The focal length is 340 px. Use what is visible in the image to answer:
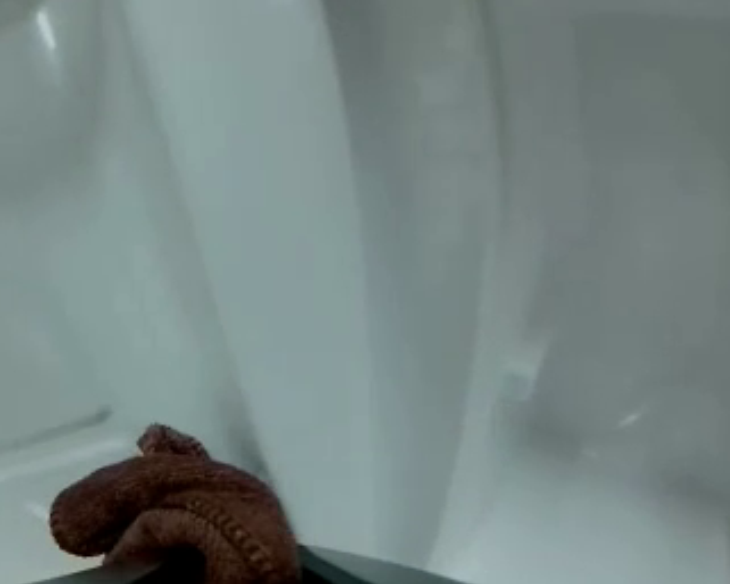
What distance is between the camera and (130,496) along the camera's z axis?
0.068 m

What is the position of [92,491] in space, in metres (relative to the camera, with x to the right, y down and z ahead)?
(-0.077, 0.056, 0.066)

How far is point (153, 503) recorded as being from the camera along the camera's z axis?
2.72 inches

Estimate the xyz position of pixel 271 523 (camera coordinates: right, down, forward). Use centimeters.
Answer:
(-2.1, 5.9, 7.3)

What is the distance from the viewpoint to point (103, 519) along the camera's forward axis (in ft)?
0.206

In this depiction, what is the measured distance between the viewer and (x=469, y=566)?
0.175 meters

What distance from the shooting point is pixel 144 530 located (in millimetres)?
62

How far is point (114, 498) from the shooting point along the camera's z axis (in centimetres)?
6.6

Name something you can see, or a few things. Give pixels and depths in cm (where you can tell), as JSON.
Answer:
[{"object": "reddish-brown cloth", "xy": [178, 519], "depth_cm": 6.4}, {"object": "white inner walls", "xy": [606, 264]}]

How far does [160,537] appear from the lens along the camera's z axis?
2.41 inches

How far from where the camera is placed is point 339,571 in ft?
0.215
